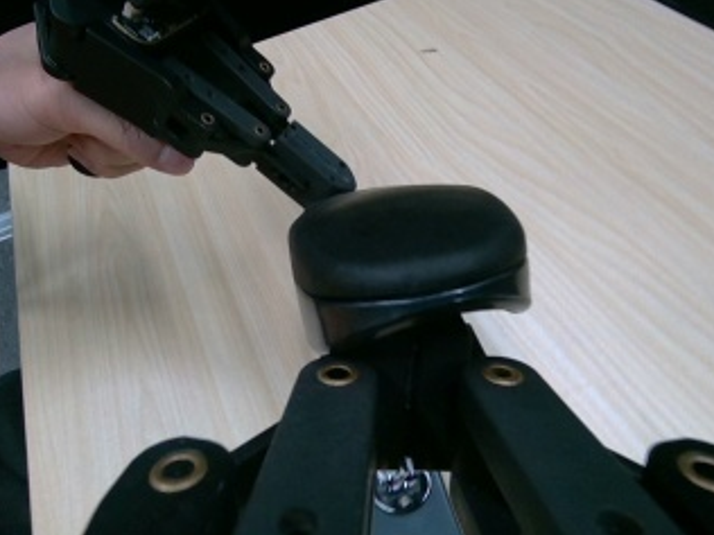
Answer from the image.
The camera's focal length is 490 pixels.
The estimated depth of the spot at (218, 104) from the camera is 19.2 cm.
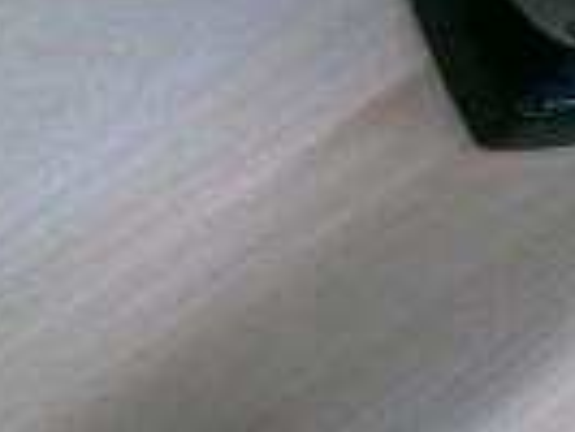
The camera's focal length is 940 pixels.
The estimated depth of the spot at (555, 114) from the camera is 18.7 cm.
